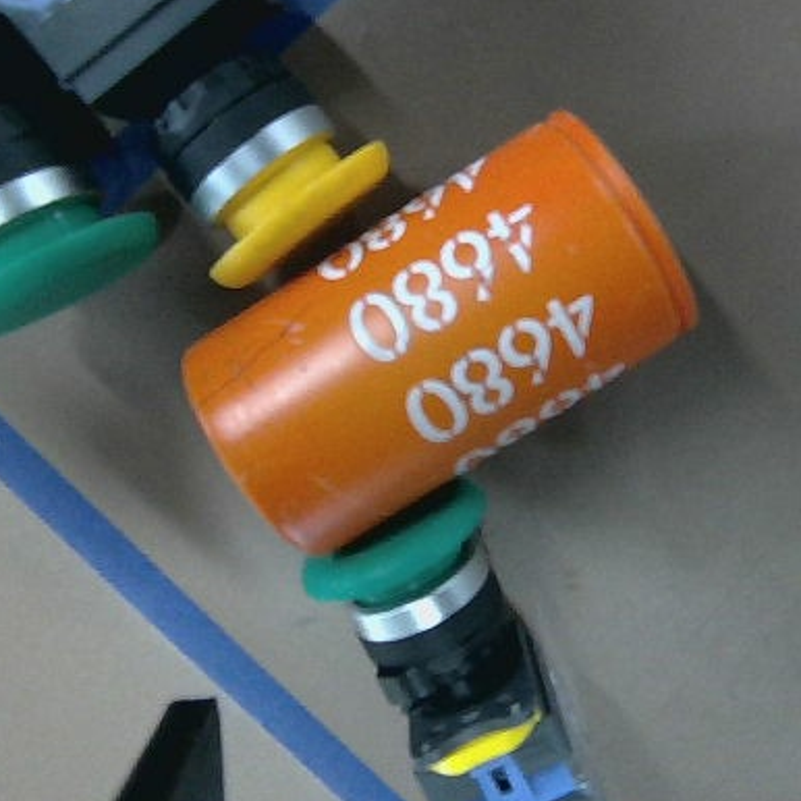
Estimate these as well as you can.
### Width of the orange cylinder seen at <526, 281> greater than 3 cm?
(A) No
(B) Yes
B

### Roughly how long would you say the orange cylinder seen at <526, 281> is?
(A) 1.9 cm
(B) 3.1 cm
(C) 7.9 cm
(D) 4.9 cm
C

